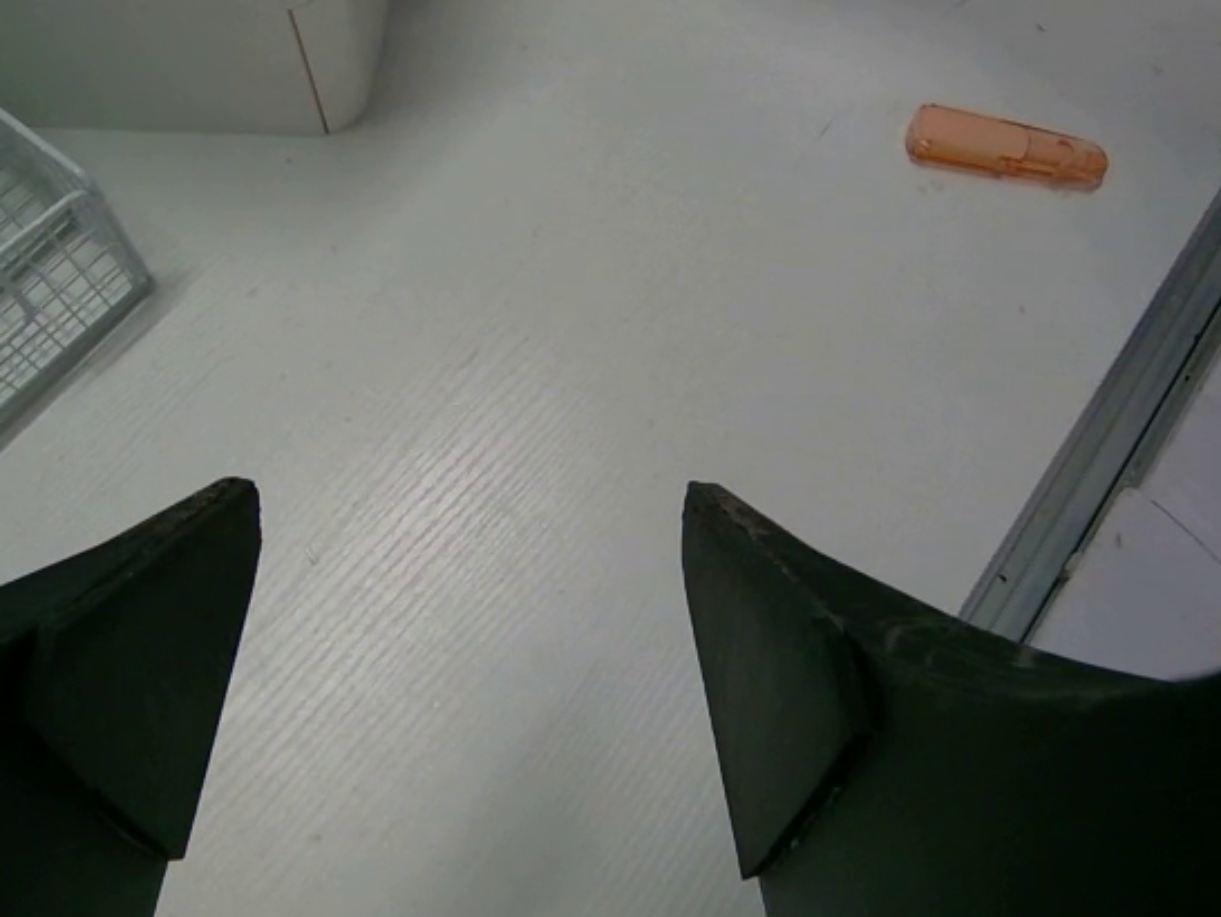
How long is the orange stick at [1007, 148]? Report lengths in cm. 8.6
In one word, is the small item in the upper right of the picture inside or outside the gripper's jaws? Outside.
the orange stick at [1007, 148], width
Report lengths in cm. 2.5
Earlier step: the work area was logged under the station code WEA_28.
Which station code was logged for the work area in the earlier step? Station code WEA_28.
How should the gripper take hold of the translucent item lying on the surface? Gently, across its narrow width.
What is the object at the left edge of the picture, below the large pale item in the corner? It is a pale grey mesh basket or crate with a grid of openings in its side.
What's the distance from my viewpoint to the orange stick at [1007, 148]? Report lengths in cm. 38.7
